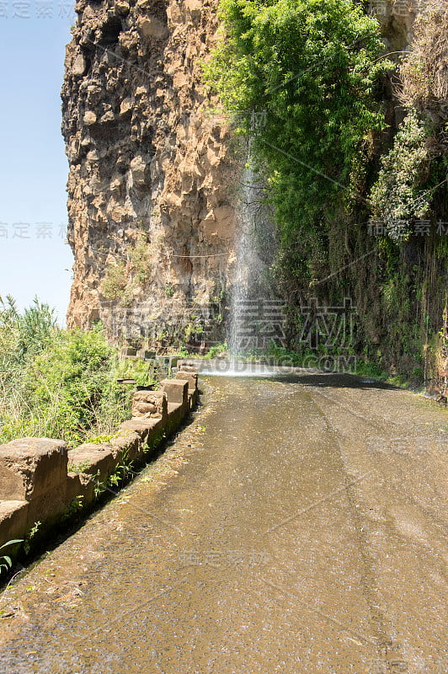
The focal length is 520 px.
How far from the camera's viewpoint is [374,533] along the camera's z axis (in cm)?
392

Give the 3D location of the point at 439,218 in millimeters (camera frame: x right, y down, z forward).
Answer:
(4122, -2267, 9984)

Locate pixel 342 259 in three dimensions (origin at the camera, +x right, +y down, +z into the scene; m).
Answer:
(3.74, -2.46, 16.47)

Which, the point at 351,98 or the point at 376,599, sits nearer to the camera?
the point at 376,599

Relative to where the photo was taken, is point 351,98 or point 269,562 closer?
point 269,562

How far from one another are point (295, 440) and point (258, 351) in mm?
14068

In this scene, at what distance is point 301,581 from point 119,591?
111 cm

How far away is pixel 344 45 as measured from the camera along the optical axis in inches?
472

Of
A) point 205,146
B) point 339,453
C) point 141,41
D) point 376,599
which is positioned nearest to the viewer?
point 376,599

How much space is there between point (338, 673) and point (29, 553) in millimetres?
2153

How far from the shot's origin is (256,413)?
8812 millimetres

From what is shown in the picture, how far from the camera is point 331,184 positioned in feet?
41.1

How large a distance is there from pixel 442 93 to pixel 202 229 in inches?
613

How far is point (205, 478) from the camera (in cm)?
531

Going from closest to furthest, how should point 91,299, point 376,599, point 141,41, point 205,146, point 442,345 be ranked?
point 376,599 < point 442,345 < point 205,146 < point 141,41 < point 91,299

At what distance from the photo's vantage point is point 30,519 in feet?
11.6

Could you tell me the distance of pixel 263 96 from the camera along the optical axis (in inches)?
506

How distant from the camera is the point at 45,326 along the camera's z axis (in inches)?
415

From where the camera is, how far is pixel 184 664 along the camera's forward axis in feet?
8.10

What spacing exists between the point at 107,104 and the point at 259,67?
20.5m

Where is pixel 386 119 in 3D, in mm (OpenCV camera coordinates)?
(4115, -5525, 13227)

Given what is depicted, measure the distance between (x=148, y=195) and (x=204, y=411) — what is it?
21356 millimetres
